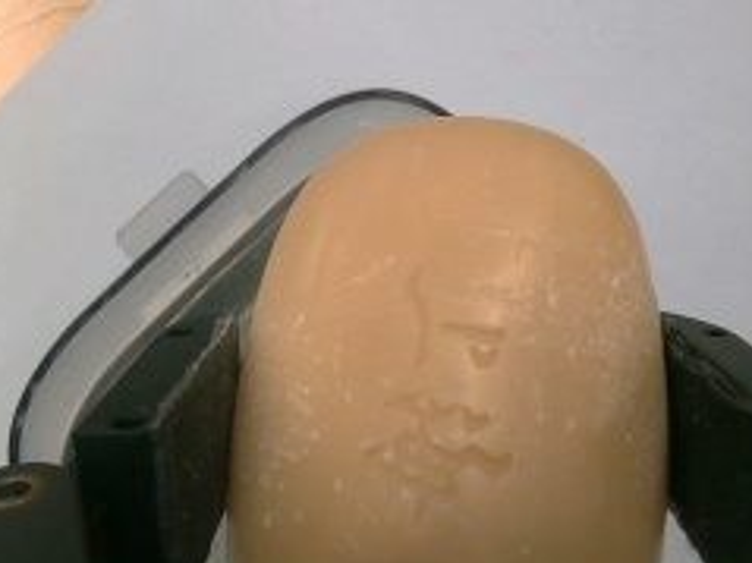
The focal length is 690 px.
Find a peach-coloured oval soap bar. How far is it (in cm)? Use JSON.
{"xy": [448, 463], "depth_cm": 7.9}
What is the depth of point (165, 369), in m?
0.085
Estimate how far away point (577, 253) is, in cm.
9.0
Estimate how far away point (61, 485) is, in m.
0.073
